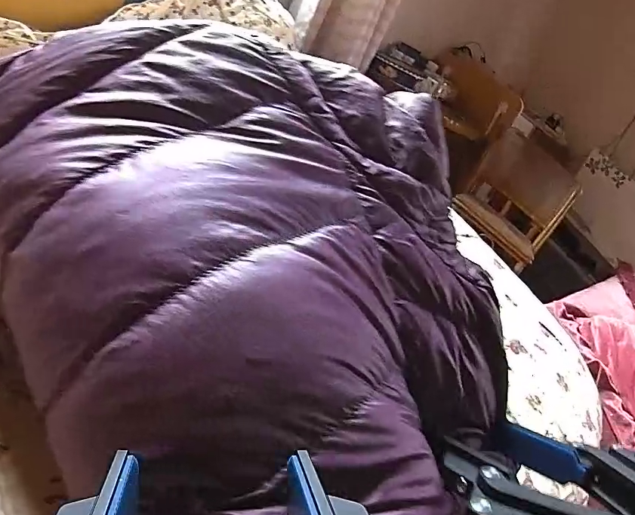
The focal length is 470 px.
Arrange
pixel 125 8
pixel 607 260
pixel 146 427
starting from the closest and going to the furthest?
1. pixel 146 427
2. pixel 125 8
3. pixel 607 260

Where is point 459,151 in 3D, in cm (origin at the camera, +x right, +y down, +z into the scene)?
(58.0, -43.7, 179.9)

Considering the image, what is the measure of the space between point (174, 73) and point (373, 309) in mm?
141

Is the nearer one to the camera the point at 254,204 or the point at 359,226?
the point at 254,204

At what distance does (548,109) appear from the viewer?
2510mm

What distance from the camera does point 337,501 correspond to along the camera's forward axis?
0.092 metres

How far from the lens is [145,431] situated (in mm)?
112

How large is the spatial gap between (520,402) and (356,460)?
11.65 inches

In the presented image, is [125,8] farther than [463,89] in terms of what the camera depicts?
No

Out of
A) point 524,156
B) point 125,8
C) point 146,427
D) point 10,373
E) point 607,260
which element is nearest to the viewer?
point 146,427

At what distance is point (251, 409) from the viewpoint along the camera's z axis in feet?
0.394

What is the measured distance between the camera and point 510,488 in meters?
0.143

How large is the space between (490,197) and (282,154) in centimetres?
184.2

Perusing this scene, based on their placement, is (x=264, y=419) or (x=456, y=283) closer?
(x=264, y=419)

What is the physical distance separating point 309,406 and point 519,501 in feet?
0.279

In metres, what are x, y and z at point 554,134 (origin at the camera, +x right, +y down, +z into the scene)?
(1.426, -0.779, 2.463)

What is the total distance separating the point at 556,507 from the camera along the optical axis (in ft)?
0.416

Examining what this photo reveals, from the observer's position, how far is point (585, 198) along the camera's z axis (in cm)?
239.5

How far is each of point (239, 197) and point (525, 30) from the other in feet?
9.212

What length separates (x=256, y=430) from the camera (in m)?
0.119

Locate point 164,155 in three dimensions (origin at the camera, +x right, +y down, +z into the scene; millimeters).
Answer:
(-56, -41, 170)

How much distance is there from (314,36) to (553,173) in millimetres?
1128

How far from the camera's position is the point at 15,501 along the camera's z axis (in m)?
0.132
